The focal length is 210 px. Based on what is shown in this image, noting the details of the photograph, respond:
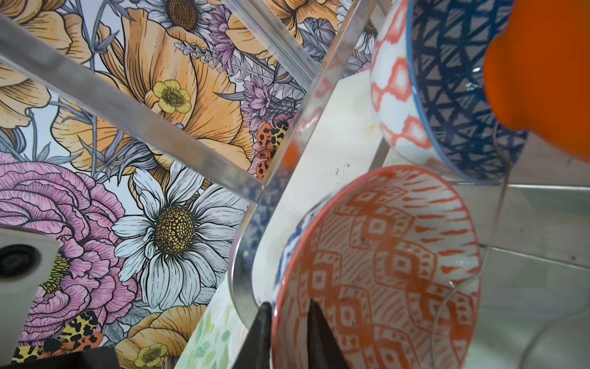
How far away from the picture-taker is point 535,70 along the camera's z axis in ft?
0.245

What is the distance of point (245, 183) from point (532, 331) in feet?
0.606

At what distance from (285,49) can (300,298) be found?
49.9 cm

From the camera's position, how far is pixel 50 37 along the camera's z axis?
1.038ft

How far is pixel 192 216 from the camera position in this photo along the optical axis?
462 millimetres

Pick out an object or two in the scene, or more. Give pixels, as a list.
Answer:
- plain orange bowl (543, 80)
- navy-white zigzag bowl (452, 92)

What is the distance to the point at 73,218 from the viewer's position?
1.218 ft

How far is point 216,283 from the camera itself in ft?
1.702

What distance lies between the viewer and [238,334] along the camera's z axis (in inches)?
12.92

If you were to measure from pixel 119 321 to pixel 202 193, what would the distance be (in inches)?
12.02

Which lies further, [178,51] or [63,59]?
[178,51]

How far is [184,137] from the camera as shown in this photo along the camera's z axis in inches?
3.78

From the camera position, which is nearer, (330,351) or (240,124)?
(330,351)

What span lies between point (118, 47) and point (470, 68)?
491 mm

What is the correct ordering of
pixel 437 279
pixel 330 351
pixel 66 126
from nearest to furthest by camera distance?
1. pixel 330 351
2. pixel 437 279
3. pixel 66 126

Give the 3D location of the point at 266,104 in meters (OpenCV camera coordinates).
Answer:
(-0.053, -0.202, 0.488)

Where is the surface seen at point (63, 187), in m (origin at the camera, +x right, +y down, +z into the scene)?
(-0.390, -0.015, 0.357)

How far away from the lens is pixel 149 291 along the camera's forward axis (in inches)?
17.81
